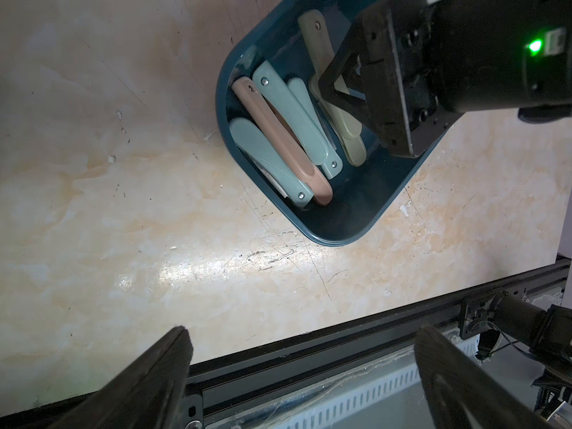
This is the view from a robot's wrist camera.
The surface at x=274, y=109 has a depth from the camera of 21 cm.
Between the surface at x=397, y=127 and the surface at x=153, y=103, the one that lies farther from the camera is the surface at x=153, y=103.
Looking at the surface at x=42, y=230 and the surface at x=312, y=65, what sits nearer the lens is the surface at x=42, y=230.
